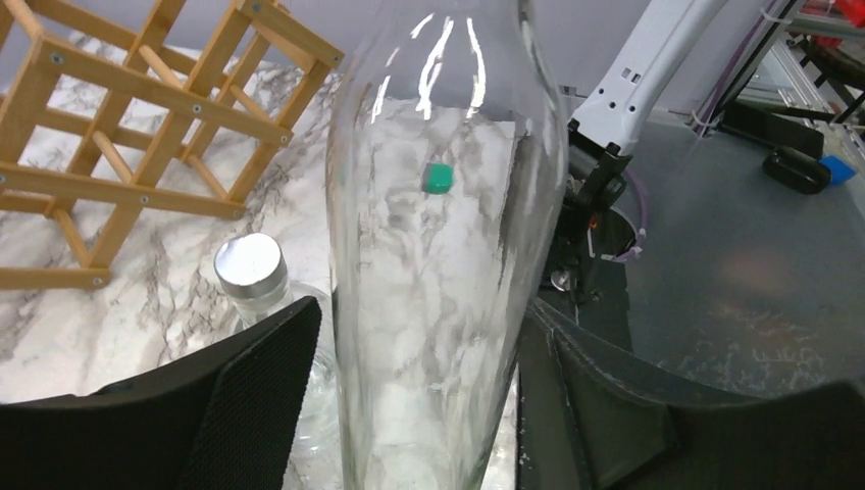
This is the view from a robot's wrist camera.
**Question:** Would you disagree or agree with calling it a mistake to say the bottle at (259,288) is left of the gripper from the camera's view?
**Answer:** disagree

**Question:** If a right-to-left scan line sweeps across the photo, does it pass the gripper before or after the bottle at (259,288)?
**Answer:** before

